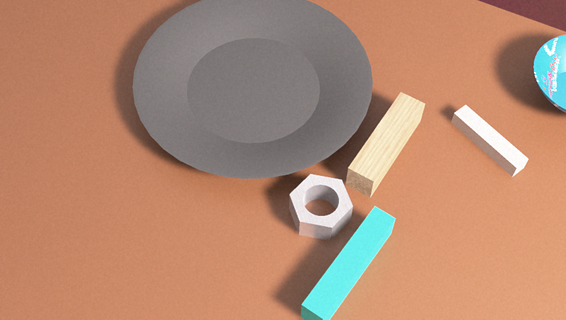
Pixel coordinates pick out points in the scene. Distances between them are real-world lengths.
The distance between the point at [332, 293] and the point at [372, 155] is 11.0cm.
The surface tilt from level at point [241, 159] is 20°.
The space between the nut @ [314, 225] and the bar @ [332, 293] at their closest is 1.2cm.
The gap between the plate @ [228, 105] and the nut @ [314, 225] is 0.7cm.
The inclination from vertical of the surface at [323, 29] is 70°.
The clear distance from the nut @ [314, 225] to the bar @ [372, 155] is 0.9cm.
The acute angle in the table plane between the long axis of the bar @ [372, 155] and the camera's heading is 32°.
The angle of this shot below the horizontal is 57°.
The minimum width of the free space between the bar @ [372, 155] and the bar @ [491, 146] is 2.4cm.
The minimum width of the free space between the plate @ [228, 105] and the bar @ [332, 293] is 5.2cm.
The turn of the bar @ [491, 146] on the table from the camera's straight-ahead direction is 39°.
